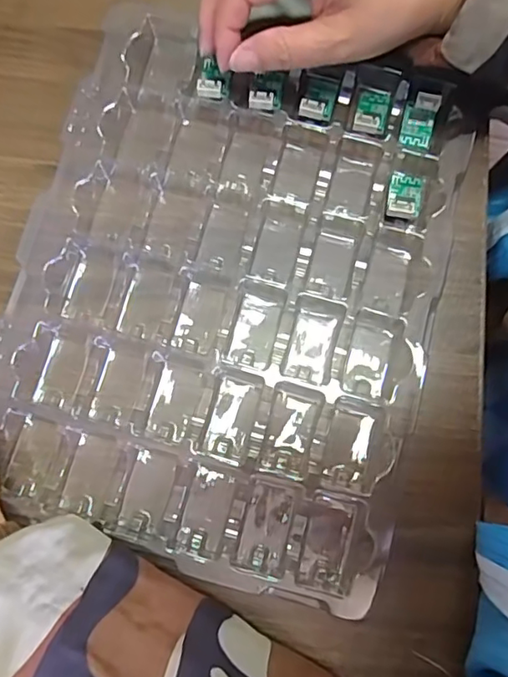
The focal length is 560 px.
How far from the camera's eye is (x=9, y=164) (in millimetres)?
311

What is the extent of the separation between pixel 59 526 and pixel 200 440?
7.0 centimetres

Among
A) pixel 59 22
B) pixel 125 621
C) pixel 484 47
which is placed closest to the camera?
pixel 125 621

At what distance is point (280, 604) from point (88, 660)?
0.10 metres

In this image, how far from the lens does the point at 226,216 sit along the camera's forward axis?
30.6cm

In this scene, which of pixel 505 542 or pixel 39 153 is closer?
pixel 505 542

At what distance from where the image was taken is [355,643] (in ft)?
0.84

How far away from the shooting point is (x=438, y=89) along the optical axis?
30.5cm

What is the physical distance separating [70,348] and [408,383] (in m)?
0.17

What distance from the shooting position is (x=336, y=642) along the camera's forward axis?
0.26m

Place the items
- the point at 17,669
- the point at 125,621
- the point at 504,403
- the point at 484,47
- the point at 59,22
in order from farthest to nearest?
the point at 59,22 > the point at 504,403 > the point at 484,47 > the point at 125,621 > the point at 17,669

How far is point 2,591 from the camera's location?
0.20 m

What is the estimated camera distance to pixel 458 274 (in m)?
0.30

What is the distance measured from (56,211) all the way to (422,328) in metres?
0.20

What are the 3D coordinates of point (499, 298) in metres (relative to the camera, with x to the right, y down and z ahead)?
(0.133, -0.021, 0.304)

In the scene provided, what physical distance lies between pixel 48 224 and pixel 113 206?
0.04 meters

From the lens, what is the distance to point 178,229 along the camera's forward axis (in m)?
0.30

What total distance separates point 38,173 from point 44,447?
150 mm

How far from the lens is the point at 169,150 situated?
30.1 cm

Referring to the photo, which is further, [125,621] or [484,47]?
[484,47]

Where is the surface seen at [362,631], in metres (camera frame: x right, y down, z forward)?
(0.050, 0.136, 0.256)

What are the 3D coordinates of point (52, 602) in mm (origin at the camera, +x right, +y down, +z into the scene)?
(-74, 97, 203)

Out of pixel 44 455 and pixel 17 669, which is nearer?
pixel 17 669
